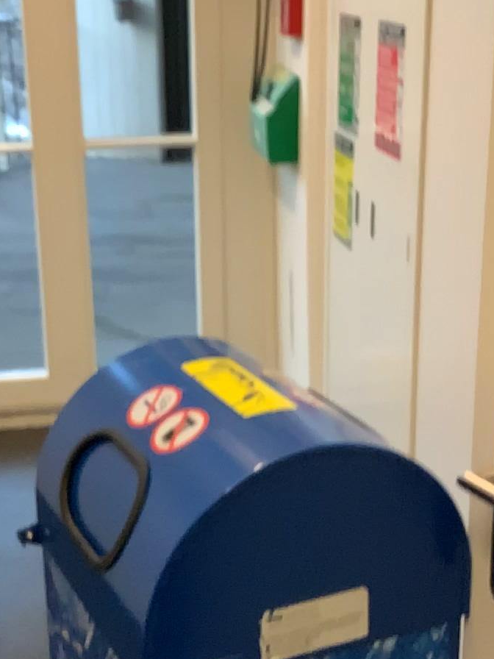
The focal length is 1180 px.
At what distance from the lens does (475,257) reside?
228 centimetres

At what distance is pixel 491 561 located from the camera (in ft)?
4.03

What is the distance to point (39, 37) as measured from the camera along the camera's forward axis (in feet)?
11.8

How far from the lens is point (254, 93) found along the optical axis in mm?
3767

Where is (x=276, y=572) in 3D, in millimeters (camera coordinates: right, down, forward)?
(29, 240, 1171)

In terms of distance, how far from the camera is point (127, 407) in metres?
1.33

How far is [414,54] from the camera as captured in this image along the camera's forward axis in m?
2.49

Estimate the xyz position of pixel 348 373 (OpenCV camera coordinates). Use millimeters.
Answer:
(272, 120, 3220)

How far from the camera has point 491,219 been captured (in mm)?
1133

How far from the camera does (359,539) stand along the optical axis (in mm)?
1204

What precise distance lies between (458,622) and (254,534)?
297 millimetres

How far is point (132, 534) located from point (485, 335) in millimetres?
397

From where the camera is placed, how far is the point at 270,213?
3.82m

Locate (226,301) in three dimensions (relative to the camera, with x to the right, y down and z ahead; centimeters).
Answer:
(-7, -9, 400)
